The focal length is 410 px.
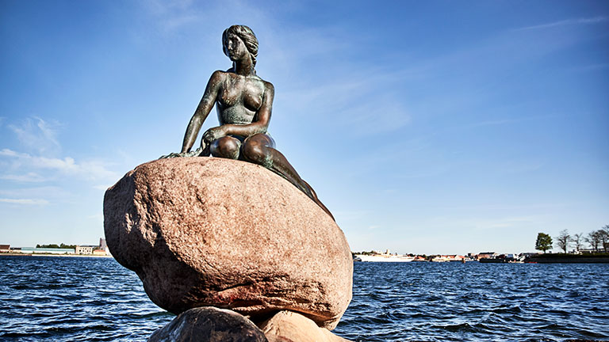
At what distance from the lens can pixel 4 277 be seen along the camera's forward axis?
2284 cm

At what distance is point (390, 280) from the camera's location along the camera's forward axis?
2800cm

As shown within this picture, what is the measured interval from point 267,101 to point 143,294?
13.4 meters

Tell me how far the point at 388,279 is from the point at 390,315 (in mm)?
19679

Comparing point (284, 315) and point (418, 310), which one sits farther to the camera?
point (418, 310)

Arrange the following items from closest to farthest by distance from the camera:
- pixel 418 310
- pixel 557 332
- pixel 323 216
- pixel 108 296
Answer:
1. pixel 323 216
2. pixel 557 332
3. pixel 418 310
4. pixel 108 296

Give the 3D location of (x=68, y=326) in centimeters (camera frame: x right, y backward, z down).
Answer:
(-495, -856, 327)

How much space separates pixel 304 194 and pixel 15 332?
746 centimetres

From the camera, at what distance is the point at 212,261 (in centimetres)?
321

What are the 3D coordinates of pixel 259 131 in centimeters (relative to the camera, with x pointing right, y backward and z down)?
(-49, -442, -43)

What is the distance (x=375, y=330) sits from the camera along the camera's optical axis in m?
9.04

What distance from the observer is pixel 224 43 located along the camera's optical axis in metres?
4.58

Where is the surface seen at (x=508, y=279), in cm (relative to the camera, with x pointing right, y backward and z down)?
(1512, -3023, 802)

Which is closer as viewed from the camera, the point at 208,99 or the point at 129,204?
the point at 129,204

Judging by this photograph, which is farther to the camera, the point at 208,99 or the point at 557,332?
the point at 557,332

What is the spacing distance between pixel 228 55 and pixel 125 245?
2317mm

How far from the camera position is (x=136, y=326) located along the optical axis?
891 centimetres

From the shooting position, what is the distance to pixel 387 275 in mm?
36688

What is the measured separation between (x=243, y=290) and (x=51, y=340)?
6.00 m

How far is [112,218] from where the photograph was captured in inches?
143

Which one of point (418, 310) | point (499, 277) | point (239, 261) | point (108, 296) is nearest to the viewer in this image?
point (239, 261)

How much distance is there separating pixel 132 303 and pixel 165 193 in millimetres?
11021

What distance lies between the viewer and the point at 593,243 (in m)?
74.3
